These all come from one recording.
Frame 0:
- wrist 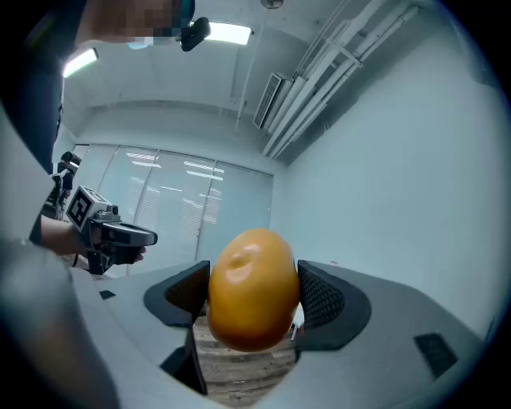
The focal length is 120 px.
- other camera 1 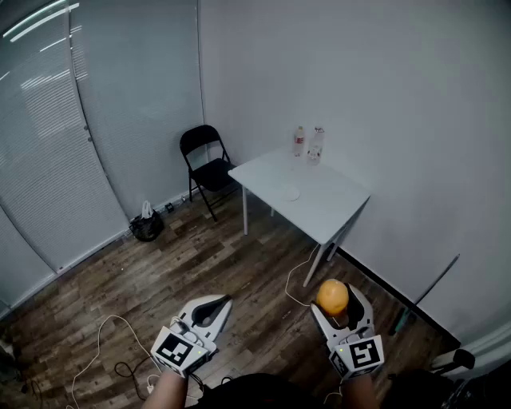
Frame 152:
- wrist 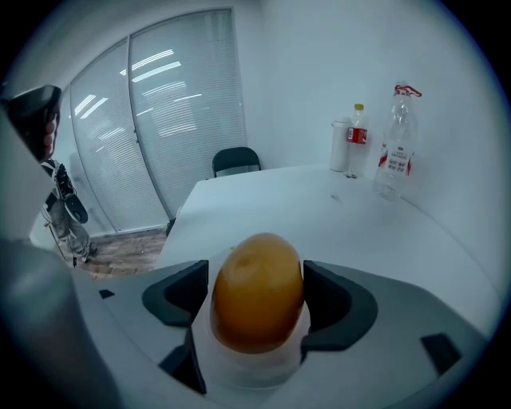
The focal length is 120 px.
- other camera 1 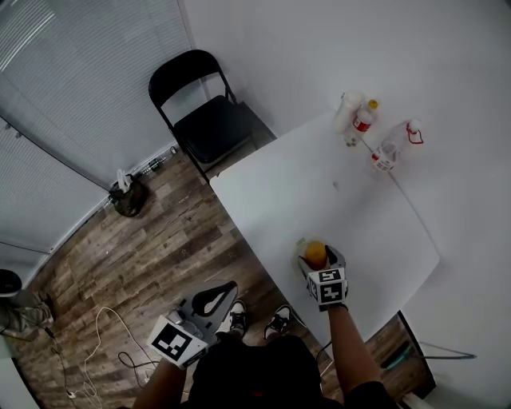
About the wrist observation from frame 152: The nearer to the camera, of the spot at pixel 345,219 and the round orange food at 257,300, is the round orange food at 257,300.
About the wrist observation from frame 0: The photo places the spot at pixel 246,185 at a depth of two hundred eighteen centimetres.
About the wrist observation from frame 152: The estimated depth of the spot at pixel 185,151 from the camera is one hundred nine centimetres.
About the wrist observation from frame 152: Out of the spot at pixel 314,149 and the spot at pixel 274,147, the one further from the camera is the spot at pixel 274,147.
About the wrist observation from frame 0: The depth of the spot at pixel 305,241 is one hundred forty-nine centimetres.
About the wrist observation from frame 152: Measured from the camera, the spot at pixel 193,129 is one hundred one centimetres away.
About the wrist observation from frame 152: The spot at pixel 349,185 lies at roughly thirty-three centimetres from the camera.
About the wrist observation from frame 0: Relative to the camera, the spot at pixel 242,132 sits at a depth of two hundred forty-two centimetres.
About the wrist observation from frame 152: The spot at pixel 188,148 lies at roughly one hundred nine centimetres from the camera.
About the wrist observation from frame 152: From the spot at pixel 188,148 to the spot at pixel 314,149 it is one hundred fifteen centimetres.
